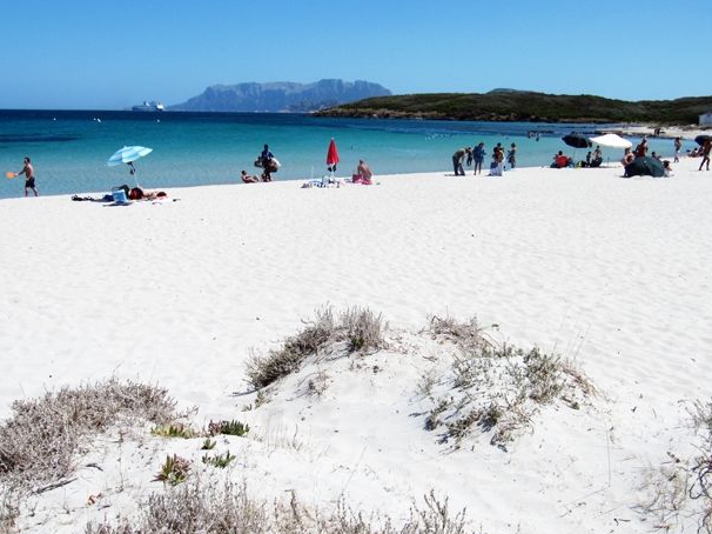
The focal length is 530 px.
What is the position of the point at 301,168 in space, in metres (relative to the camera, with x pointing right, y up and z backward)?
(-3.09, 5.56, -30.32)

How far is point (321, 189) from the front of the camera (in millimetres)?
20491

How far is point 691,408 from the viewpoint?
15.0 ft

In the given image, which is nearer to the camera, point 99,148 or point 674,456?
point 674,456

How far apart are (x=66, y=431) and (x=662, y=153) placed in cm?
4839

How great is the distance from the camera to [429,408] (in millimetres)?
4225

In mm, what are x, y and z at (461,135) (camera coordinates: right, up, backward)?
(12171, 15139, -61643)

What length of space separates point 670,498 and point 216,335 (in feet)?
16.9

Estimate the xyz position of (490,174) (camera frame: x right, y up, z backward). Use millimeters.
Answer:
(6577, 4504, -25998)

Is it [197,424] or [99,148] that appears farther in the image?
[99,148]

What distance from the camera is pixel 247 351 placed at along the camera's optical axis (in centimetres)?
628

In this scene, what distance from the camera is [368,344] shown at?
5085 mm

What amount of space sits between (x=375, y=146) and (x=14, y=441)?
44.8 metres

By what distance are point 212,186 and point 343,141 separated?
30398mm

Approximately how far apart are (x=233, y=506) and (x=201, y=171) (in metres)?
27.2

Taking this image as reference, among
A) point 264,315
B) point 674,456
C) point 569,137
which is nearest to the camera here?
point 674,456

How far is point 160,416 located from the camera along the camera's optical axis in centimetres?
394

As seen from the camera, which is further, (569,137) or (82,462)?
(569,137)

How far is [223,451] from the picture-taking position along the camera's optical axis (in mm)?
3338

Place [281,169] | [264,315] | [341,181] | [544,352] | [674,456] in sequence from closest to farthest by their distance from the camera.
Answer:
[674,456], [544,352], [264,315], [341,181], [281,169]

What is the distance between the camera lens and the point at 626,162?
84.7ft

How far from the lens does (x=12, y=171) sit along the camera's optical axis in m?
26.2

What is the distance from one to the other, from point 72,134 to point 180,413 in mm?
57430
